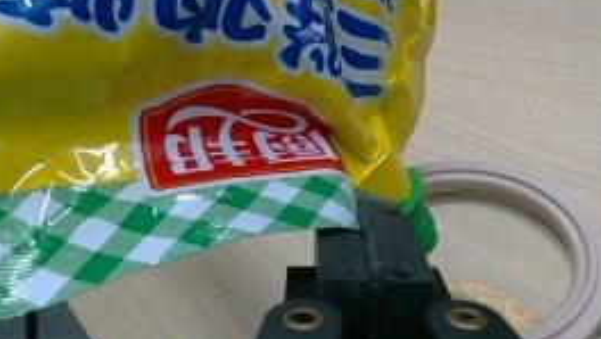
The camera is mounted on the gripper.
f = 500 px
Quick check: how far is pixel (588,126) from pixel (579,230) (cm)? ~21.5 cm
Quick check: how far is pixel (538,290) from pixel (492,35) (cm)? ~27.8 cm
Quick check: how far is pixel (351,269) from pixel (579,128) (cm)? ~29.2 cm
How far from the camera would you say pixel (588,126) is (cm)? ~31.4 cm
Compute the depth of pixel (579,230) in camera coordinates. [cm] ~13.3 cm
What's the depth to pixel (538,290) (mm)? ~226 mm
